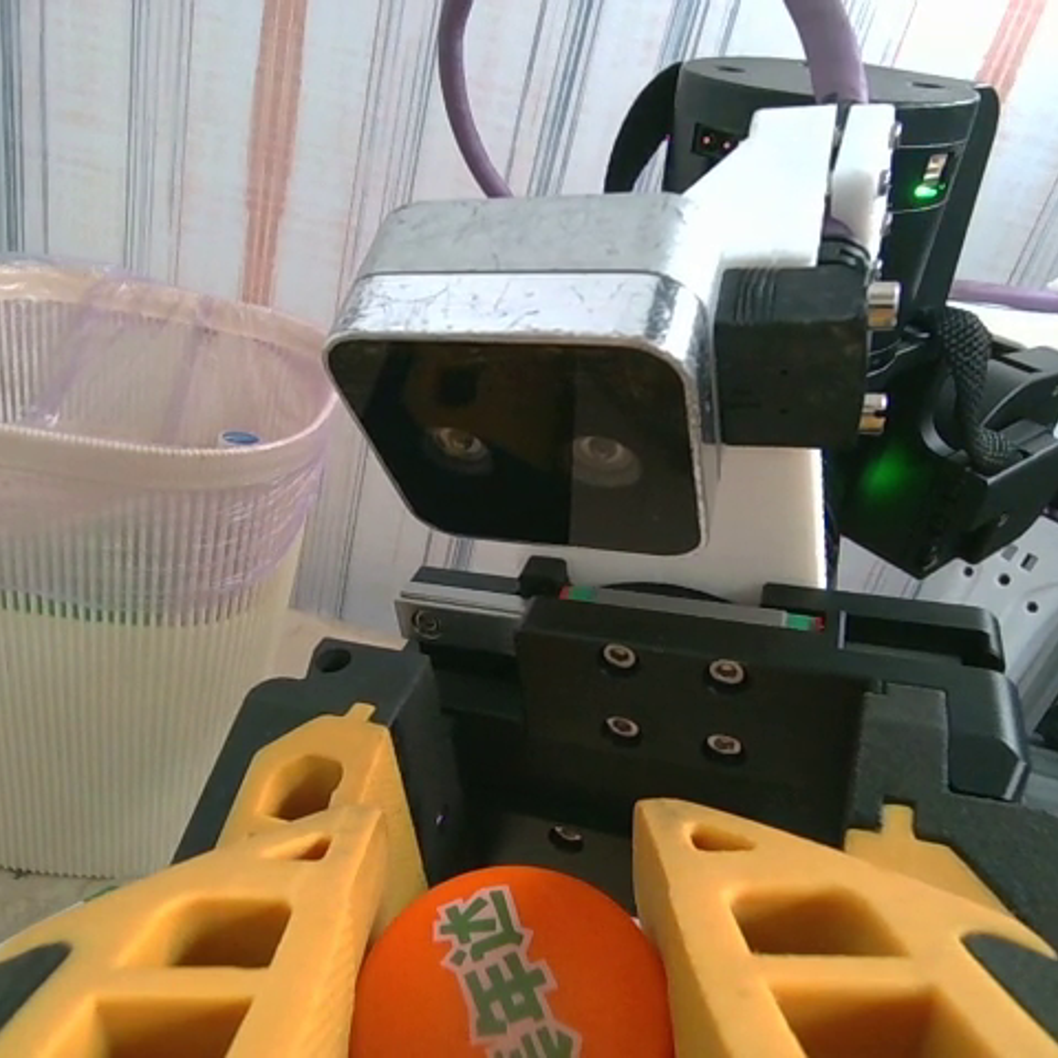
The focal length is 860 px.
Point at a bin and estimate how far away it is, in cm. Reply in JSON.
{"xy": [91, 686], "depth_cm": 43.7}
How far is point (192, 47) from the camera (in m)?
0.673
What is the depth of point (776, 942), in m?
0.073
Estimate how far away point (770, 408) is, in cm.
9.7
